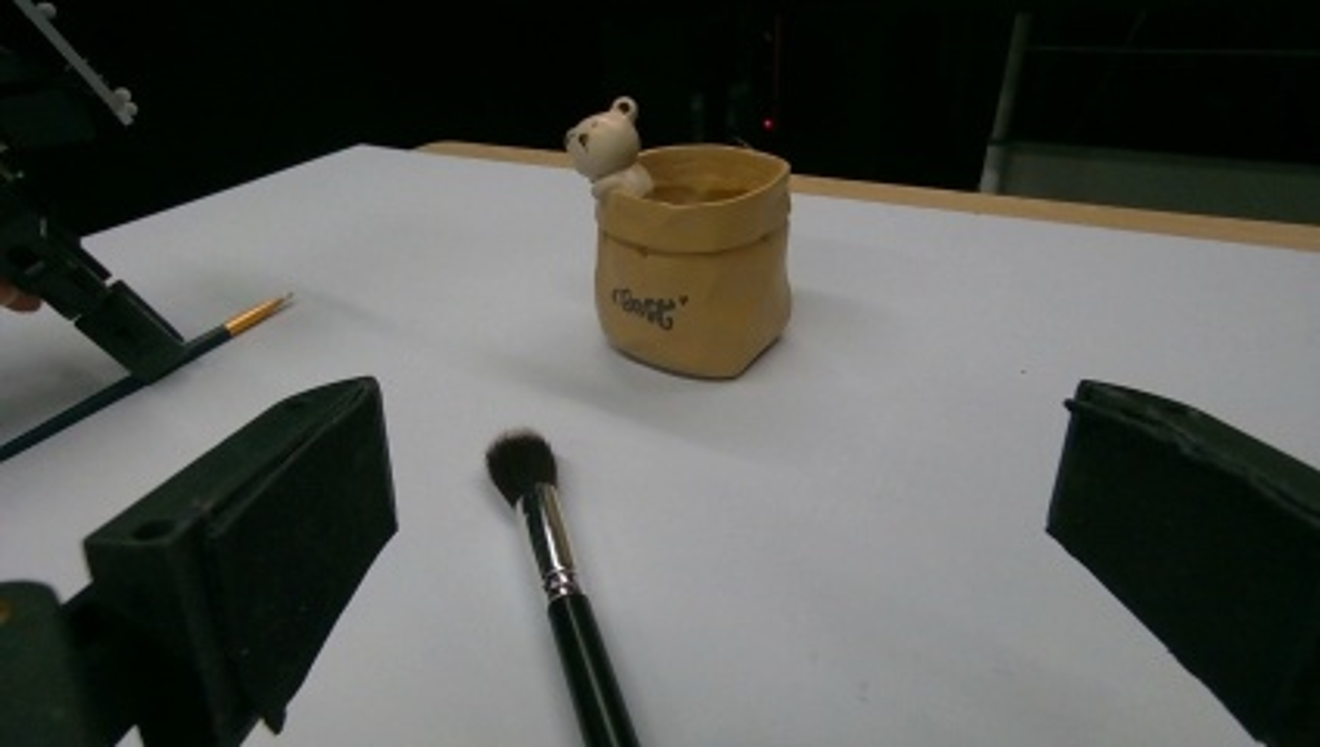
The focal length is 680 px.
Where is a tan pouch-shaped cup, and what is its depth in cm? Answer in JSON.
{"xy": [695, 300], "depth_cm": 25.7}
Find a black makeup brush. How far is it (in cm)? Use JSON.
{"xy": [521, 459], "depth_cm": 22.4}
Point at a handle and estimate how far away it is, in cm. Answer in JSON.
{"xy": [599, 698], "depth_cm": 15.6}
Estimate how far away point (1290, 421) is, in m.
0.23
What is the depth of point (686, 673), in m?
0.17
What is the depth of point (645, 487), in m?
0.23
